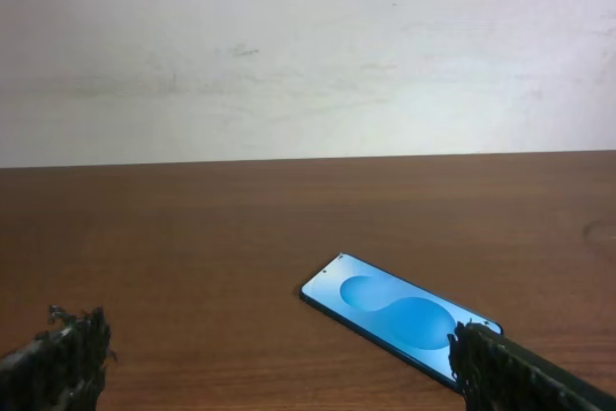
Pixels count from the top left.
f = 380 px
Operator: Left or right: which way must the jaws travel to line up with the phone at (400, 316)?
Robot: Right
Operator: What advance is still needed to bring the fingertips level with the phone at (400, 316)? Roughly is fine.
Robot: 7 inches
